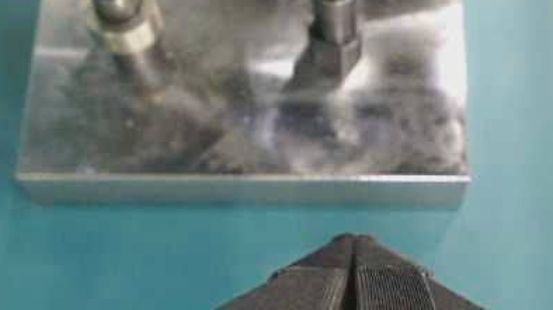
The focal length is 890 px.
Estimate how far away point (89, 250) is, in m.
0.306
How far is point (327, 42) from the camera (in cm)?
29.8
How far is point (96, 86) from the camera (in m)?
0.304
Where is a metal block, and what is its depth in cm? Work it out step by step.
Pixel: (251, 122)
Edges: (32, 65), (464, 69)
Apparent size = sqrt((464 - 32)^2 + (69 - 65)^2) = 432 px
Actual size ≈ 14.9 cm
Depth = focal length * actual size / apparent size = 890 * 14.9 / 432 = 30.7 cm
